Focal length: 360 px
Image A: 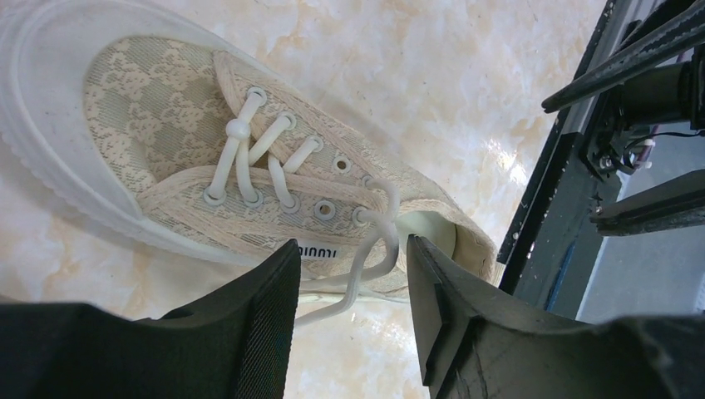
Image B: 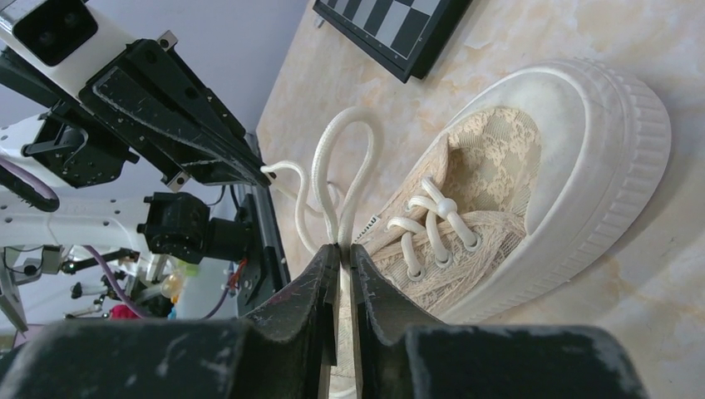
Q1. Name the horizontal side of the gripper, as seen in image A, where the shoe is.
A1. left

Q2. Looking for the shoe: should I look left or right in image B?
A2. right

